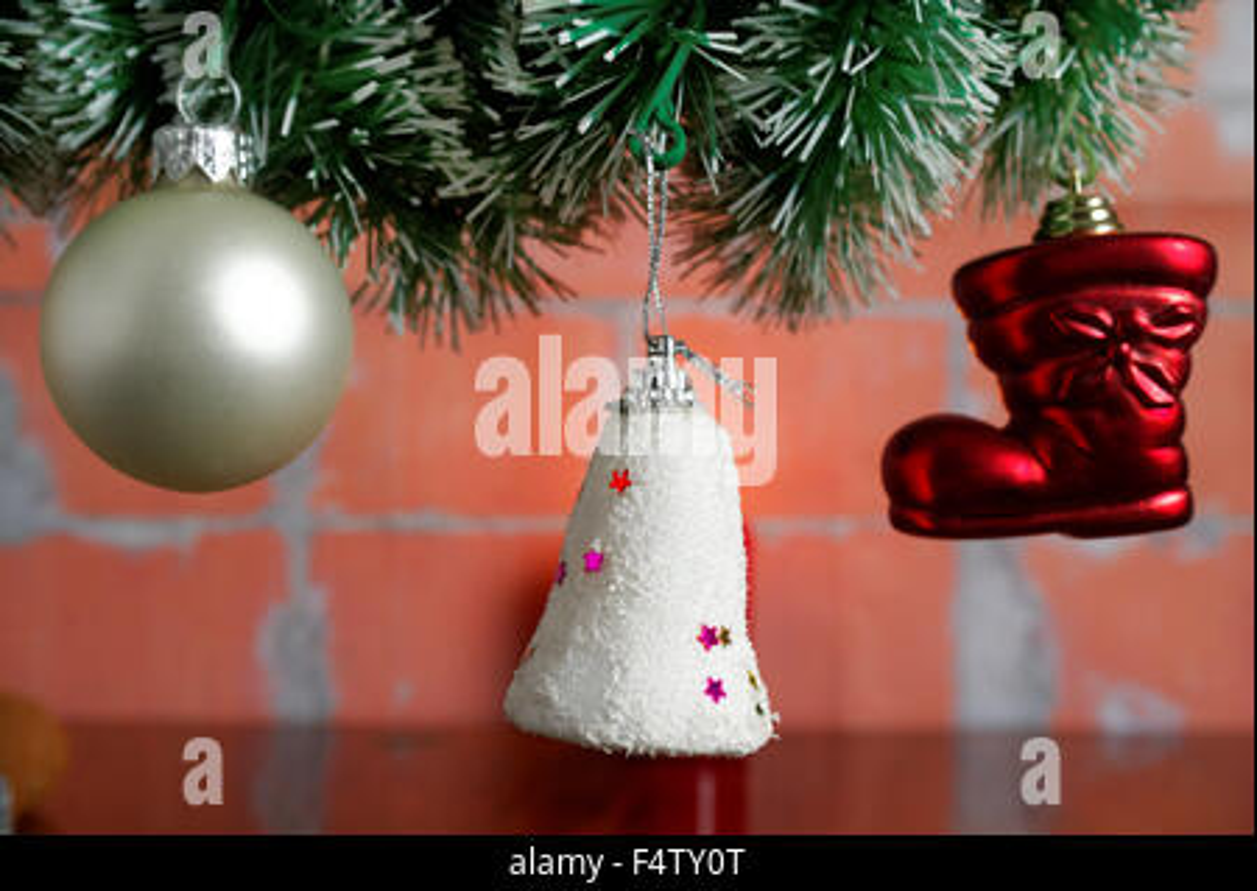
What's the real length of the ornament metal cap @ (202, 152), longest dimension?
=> Best guess, 1.9 centimetres.
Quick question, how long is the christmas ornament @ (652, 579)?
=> I'd guess 13.1 centimetres.
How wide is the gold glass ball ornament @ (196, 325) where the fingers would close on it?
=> I'd estimate 5.6 centimetres.
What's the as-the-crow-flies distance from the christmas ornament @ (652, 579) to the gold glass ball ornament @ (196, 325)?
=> I get 11.2 centimetres.
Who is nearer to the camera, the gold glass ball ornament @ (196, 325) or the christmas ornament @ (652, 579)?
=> Going with the gold glass ball ornament.
